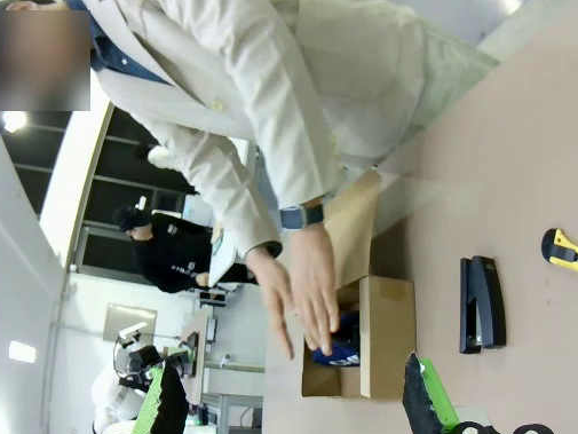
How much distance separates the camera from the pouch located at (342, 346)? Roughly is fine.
~668 millimetres.
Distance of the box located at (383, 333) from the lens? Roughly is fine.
~584 millimetres.
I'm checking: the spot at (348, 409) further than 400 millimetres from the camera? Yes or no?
Yes.
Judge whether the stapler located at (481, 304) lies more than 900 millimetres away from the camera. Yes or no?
No.
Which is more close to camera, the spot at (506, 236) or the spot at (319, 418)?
The spot at (506, 236).
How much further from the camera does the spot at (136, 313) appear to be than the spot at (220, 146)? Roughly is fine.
~4730 millimetres.
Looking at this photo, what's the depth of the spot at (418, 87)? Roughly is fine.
~720 millimetres.
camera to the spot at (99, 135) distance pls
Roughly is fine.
~6215 millimetres.
